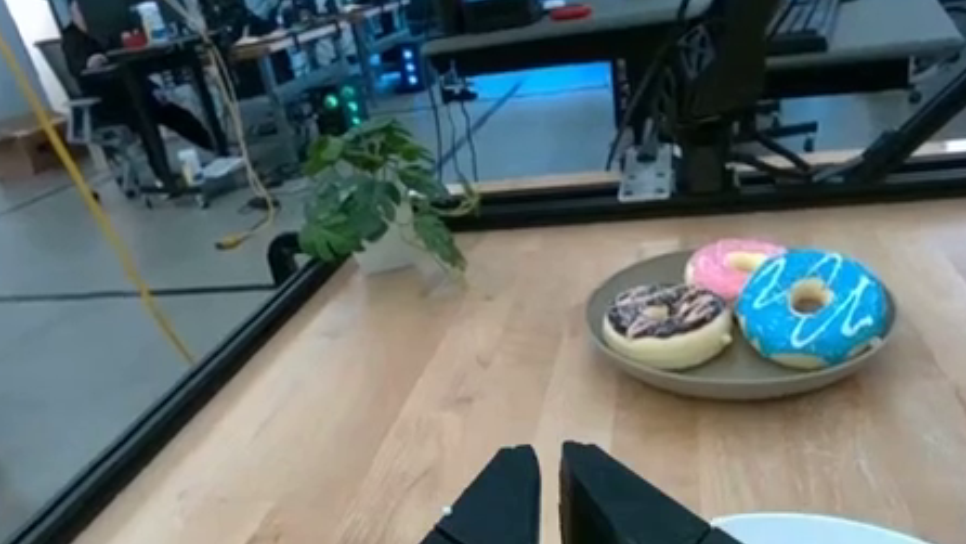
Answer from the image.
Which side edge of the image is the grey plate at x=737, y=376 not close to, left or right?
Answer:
left
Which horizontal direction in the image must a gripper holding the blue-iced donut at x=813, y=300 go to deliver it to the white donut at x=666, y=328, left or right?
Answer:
left
